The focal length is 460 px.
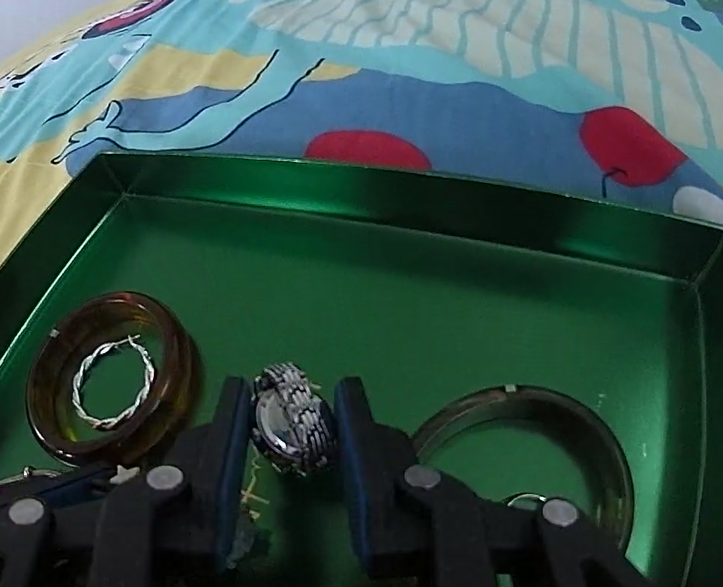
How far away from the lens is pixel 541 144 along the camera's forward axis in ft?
0.664

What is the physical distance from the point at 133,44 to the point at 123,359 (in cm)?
44.9

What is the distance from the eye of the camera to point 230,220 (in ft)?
0.682

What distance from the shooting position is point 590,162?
191mm

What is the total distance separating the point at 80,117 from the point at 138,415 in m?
0.315

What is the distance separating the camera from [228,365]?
0.163 metres

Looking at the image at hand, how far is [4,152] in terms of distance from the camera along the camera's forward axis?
0.315m

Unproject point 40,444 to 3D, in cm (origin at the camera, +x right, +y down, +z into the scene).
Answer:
(-11.8, 6.0, 13.5)

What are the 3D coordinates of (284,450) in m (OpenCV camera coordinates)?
(-0.018, 0.038, 0.107)

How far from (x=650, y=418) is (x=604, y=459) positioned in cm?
3.1

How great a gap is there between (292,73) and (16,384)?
257 mm

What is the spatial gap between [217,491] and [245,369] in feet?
0.289

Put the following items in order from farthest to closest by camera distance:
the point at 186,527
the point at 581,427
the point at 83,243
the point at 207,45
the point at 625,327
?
the point at 207,45, the point at 83,243, the point at 625,327, the point at 581,427, the point at 186,527

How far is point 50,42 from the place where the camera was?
63.9 centimetres

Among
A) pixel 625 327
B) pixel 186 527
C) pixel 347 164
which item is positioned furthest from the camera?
pixel 347 164

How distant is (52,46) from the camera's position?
0.594 metres

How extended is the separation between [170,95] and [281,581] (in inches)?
13.05

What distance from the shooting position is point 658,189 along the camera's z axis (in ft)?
0.554

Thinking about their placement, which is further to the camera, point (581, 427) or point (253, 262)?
point (253, 262)

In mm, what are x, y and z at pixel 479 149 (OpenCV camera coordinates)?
(58, -68, 208)

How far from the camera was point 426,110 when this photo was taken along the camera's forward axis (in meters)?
0.232

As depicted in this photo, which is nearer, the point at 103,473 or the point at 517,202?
the point at 103,473

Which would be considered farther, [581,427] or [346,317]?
[346,317]
